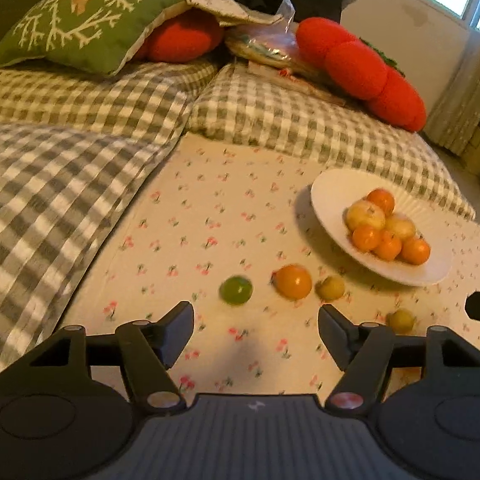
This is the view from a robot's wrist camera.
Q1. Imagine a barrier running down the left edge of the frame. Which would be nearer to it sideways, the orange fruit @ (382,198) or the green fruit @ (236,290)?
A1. the green fruit

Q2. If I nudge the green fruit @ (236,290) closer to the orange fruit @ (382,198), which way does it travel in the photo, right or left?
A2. right

